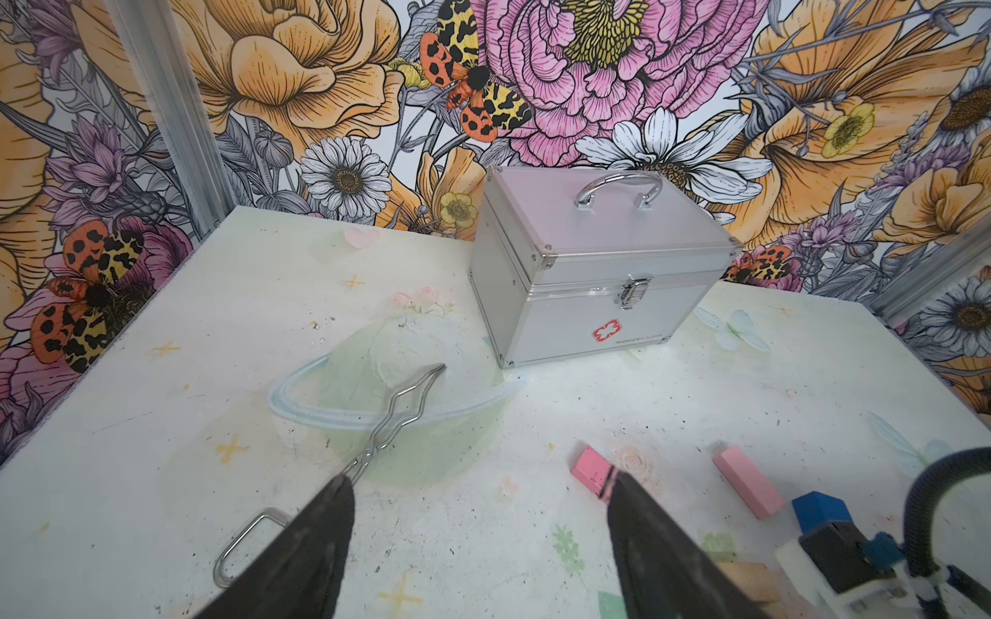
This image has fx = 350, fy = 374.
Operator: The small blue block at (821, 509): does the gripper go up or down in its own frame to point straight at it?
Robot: Down.
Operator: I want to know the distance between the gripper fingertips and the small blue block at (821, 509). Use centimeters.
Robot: 42.8 centimeters.
